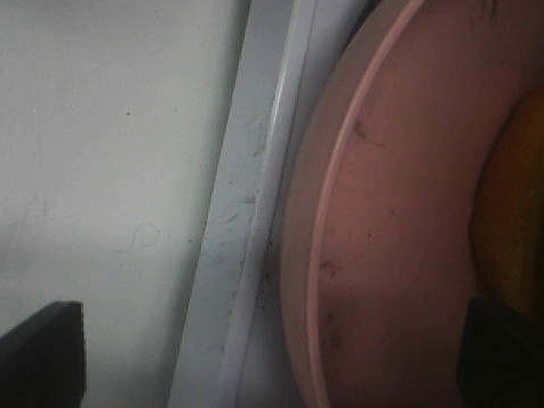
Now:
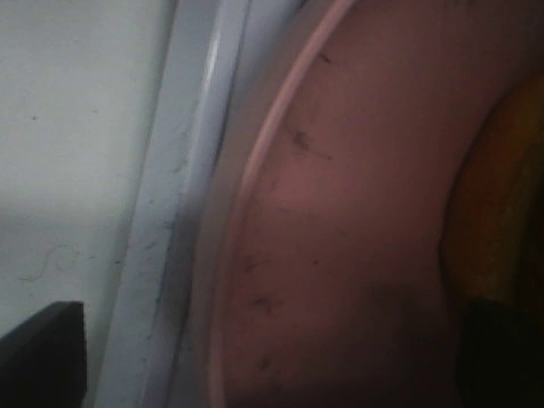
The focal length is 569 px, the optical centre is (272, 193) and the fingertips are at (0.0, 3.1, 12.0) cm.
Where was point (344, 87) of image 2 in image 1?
[395, 88]
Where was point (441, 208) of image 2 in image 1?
[475, 192]
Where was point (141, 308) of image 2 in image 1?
[225, 270]
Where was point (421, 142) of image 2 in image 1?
[458, 134]
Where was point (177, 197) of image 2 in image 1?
[257, 176]
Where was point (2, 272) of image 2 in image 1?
[100, 244]
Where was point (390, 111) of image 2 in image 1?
[433, 106]
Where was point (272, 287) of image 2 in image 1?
[335, 253]
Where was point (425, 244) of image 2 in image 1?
[458, 224]
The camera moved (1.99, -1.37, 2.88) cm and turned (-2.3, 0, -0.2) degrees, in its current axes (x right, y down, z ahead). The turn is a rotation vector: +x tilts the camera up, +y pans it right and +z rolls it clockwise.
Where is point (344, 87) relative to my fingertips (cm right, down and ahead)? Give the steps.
Same point in image 1: (395, 88)
Lens distortion: small
Without the rotation = (395, 88) rotated by (2.3, 0, 0.2) degrees = (396, 65)
Parallax in x = 396 - 344 = 52 px
Pixels from centre = 396 - 272 = 124 px
Depth = (focal length * move right - pixels from centre * move ahead) / parallax = (569 * 1.99 - 124 * 2.88) / 52 = (1132.31 - 357.12) / 52 = 775.19 / 52 = 14.9 cm
Right of the camera = (x - centre x) * depth / focal length = (344 - 272) * 14.9 / 569 = 1.9 cm
Down from the camera = (y - centre y) * depth / focal length = (87 - 193) * 14.9 / 569 = -2.8 cm
Offset = (right, down, depth) - fingertips = (1.9, -2.8, 14.9) - (0.0, 3.1, 12.0) = (1.9, -5.9, 2.9) cm
Between the fingers? no
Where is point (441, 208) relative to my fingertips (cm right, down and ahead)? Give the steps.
Same point in image 1: (475, 192)
Lens distortion: small
Without the rotation = (475, 192) rotated by (2.3, 0, 0.2) degrees = (475, 170)
Parallax in y = 170 - 208 = -38 px
Pixels from centre = 170 - 193 = -23 px
Depth = (focal length * move down - pixels from centre * move ahead) / parallax = (569 * (-1.37) - (-23) * 2.88) / (-38) = (-779.53 - (-66.24)) / (-38) = -713.29 / (-38) = 18.8 cm
Right of the camera = (x - centre x) * depth / focal length = (441 - 272) * 18.8 / 569 = 5.6 cm
Down from the camera = (y - centre y) * depth / focal length = (208 - 193) * 18.8 / 569 = 0.5 cm
Offset = (right, down, depth) - fingertips = (5.6, 0.5, 18.8) - (0.0, 3.1, 12.0) = (5.6, -2.6, 6.8) cm
Between the fingers? no
